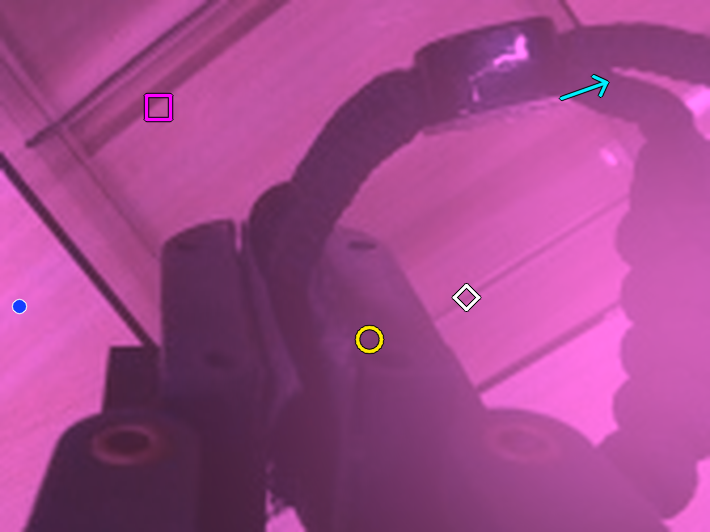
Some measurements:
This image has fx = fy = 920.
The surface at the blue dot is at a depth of 0.159 meters.
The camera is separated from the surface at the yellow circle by 0.082 meters.
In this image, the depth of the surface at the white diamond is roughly 0.160 meters.
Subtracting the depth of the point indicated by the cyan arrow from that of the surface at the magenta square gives 0.060 meters.
